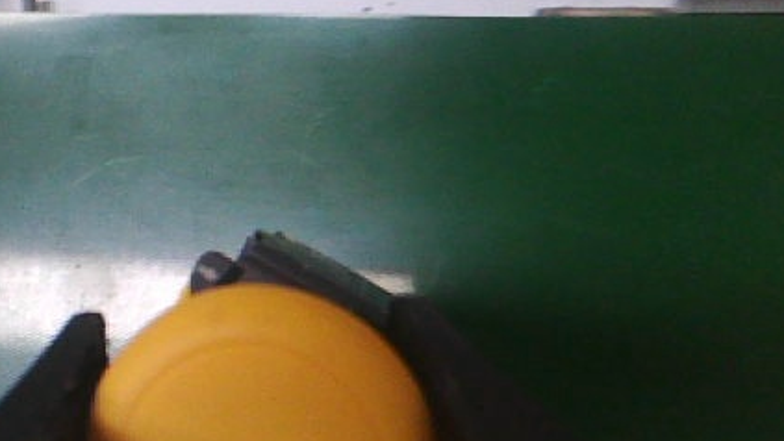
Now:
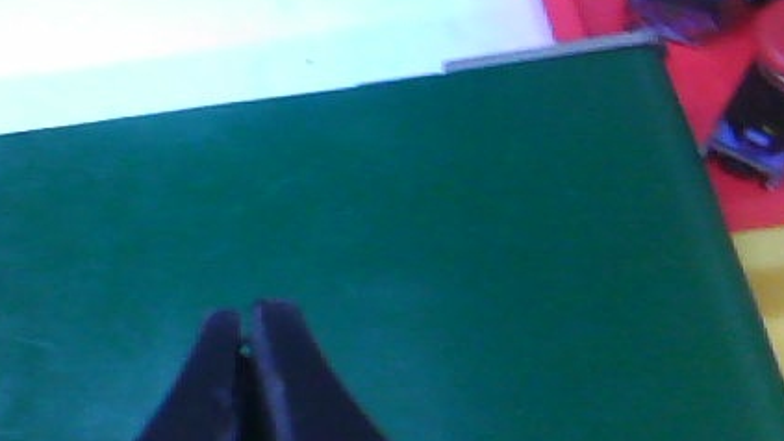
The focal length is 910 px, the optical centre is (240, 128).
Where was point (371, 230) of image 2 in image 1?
[531, 238]
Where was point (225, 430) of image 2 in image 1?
on the gripper
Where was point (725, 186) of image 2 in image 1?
out of view
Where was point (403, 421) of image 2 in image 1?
out of view
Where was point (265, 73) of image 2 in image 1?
out of view
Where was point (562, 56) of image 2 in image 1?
out of view
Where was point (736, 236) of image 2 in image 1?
out of view
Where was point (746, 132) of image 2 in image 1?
out of view
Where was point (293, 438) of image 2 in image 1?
on the gripper
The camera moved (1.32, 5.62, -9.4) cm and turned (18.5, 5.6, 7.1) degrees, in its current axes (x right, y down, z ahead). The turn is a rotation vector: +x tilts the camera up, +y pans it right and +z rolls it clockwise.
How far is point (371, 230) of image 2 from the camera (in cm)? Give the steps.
Same point in image 1: (531, 238)
Lens distortion: small
Without the rotation = (531, 238) rotated by (-18.5, -5.6, -7.1) degrees = (488, 516)
Parallax in y = 516 - 230 = 286 px
Pixels from centre = 516 - 128 = 388 px
Depth = (focal length * move down - pixels from centre * move ahead) / parallax = (910 * 5.62 - 388 * (-9.4)) / 286 = (5114.2 - (-3647.2)) / 286 = 8761.4 / 286 = 30.6 cm
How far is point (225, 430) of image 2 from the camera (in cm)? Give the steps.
Same point in image 1: it moves with the camera, so can't triangulate
Depth by eye ~ 8.3 cm
